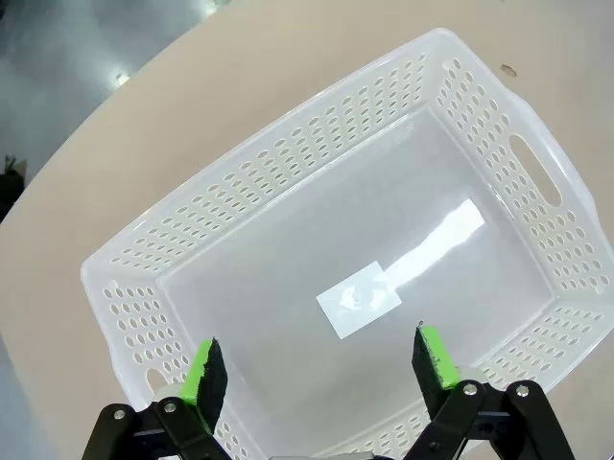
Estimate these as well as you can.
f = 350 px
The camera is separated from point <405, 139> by 9.7 inches.
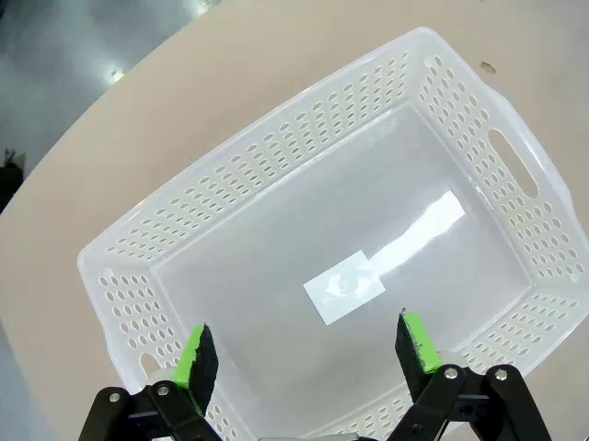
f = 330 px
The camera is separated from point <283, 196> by 9.9 inches.
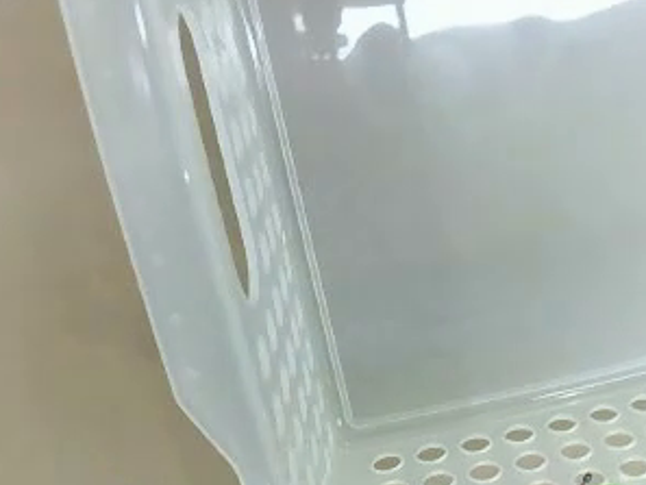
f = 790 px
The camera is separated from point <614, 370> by 8.2 inches.
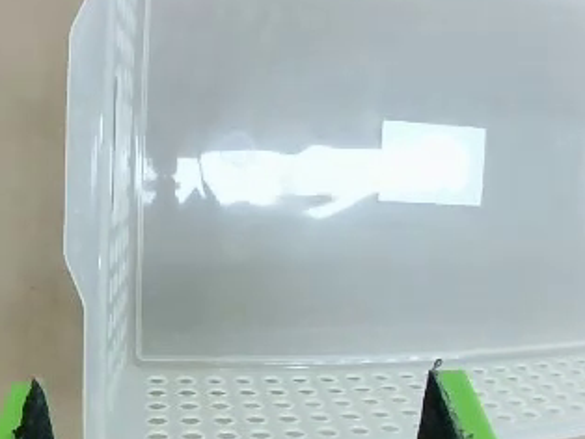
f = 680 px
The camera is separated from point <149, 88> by 10.5 inches.
